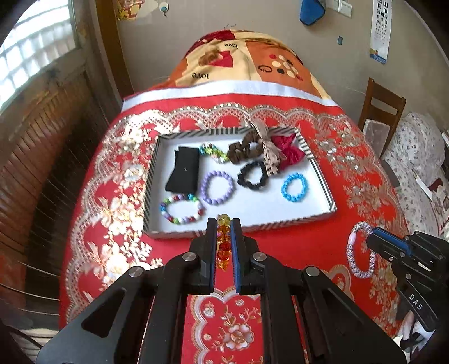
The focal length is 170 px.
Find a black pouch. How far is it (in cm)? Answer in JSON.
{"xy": [184, 169], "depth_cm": 31.8}
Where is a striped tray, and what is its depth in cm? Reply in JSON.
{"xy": [323, 216], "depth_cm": 26.6}
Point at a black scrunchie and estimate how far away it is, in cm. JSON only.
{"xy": [252, 175], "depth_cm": 34.5}
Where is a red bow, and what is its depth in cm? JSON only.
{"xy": [289, 153], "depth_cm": 35.4}
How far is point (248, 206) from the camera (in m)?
0.31
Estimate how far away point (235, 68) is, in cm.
46.0
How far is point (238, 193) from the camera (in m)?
0.32
